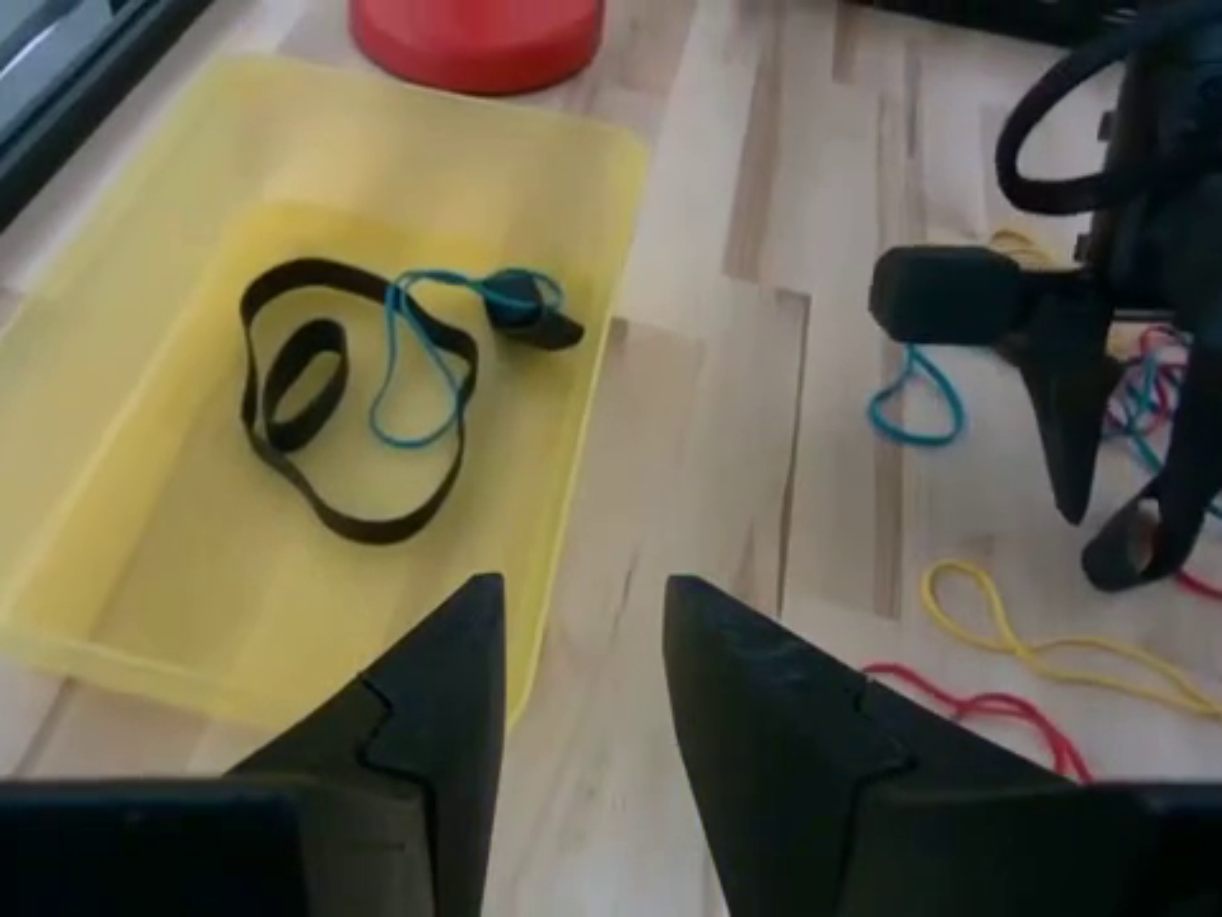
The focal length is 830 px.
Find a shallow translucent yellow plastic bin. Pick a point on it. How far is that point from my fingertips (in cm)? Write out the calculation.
Where the fingertips would meet: at (590, 611), depth ≈ 11.0 cm
Shallow translucent yellow plastic bin: at (75, 485), depth ≈ 30.0 cm
Forward = object depth - fingertip depth = 30.0 - 11.0 = 19.0 cm
Right of the fingertips ≈ -17.0 cm
Down from the fingertips ≈ -1.2 cm
Total distance = sqrt(forward^2 + right^2 + down^2) = sqrt(19.0^2 + (-17.0)^2 + (-1.2)^2) = 25.5 cm
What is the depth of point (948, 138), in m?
0.459
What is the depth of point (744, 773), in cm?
7.8
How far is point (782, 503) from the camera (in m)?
0.322
